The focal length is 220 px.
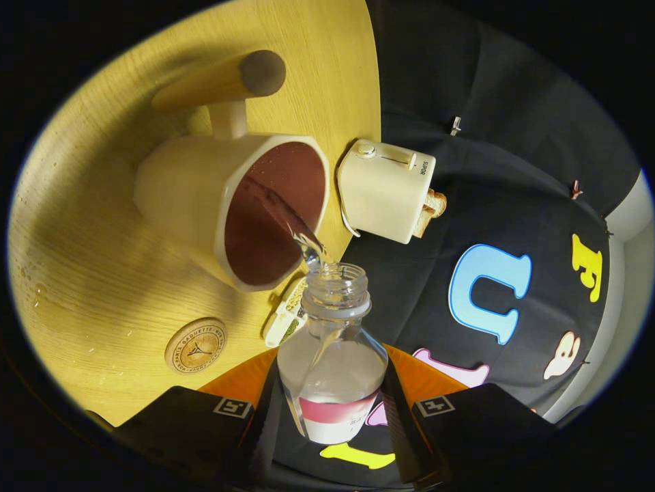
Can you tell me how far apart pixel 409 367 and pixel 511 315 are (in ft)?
2.203

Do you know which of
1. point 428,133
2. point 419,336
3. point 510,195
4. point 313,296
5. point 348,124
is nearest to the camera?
point 313,296

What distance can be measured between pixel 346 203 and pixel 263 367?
0.378 meters

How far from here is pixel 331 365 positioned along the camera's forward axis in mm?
95

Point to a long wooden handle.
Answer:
(221, 82)

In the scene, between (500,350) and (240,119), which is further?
(500,350)

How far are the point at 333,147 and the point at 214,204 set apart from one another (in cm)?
32.7

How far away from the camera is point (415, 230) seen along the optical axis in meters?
0.436

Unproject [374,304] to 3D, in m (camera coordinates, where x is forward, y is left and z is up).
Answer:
(0.580, -0.127, -0.182)

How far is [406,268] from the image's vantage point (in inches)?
23.94

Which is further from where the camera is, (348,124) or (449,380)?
(348,124)

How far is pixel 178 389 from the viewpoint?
2.37 inches

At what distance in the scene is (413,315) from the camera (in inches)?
21.64

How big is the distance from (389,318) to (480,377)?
0.379 m

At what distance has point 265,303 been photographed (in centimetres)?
34.1

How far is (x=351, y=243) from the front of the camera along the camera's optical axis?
0.667 metres

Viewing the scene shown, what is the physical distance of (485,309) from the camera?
1.683 ft

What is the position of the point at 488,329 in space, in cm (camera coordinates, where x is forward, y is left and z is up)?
(48.6, -47.2, -27.4)
